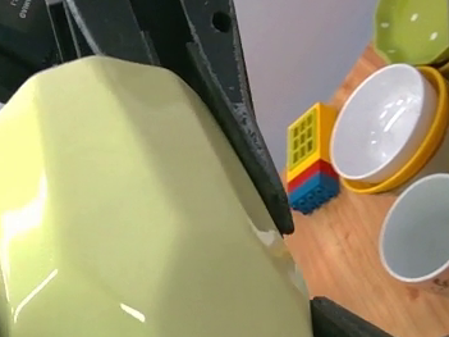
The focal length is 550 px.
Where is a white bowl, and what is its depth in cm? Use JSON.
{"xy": [386, 115], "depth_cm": 49.1}
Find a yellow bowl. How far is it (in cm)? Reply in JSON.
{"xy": [363, 187], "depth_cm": 50.2}
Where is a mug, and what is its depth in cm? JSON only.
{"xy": [443, 224], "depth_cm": 39.2}
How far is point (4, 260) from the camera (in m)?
0.13
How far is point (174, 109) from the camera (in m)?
0.15
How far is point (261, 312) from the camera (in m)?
0.11
